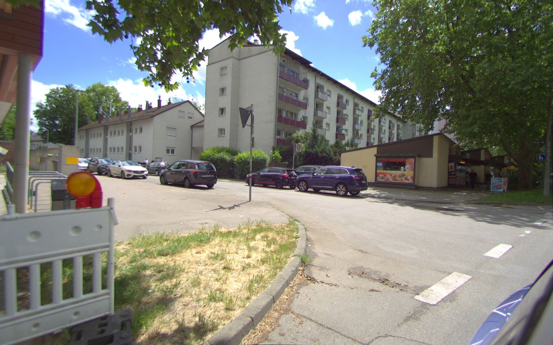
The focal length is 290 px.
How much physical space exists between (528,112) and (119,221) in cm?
2601

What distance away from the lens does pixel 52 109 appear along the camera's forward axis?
5942 centimetres

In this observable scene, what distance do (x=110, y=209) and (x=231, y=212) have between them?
3342mm

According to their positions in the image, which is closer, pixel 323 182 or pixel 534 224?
pixel 534 224

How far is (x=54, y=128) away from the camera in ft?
195

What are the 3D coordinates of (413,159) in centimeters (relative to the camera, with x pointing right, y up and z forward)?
(1102, 73, 2236)

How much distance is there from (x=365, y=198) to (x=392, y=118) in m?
66.8

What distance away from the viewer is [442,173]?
22.4 m

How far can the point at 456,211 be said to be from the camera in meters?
10.9

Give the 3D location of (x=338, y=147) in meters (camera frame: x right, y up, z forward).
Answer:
(7.35, 2.34, 31.82)

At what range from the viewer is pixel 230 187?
57.1 feet

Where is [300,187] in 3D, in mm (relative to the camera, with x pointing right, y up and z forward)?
(1746, -1090, 18182)

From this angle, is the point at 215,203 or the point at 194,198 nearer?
the point at 215,203

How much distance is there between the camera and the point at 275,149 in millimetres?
34504

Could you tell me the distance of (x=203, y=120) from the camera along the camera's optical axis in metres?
45.6

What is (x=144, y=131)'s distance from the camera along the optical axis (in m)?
41.7

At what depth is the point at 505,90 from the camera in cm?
1622

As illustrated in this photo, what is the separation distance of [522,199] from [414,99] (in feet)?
31.3

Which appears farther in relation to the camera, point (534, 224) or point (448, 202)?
point (448, 202)

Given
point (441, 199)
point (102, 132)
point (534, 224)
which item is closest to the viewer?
point (534, 224)

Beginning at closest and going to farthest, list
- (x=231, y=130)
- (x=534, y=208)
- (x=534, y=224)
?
(x=534, y=224) → (x=534, y=208) → (x=231, y=130)

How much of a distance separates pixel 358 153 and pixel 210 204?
1900 cm

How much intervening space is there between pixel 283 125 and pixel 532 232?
32340 millimetres
